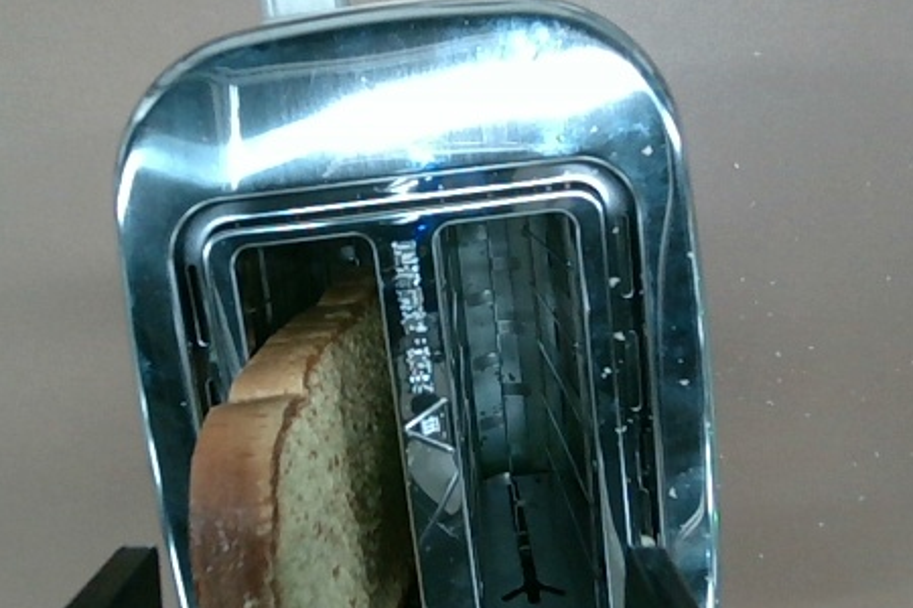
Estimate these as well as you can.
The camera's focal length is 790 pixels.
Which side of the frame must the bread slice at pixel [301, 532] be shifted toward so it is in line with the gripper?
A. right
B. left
A.

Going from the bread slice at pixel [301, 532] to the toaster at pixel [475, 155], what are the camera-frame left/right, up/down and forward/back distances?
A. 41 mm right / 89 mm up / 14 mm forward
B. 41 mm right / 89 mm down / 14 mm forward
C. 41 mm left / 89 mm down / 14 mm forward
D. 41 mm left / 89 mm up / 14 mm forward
A.

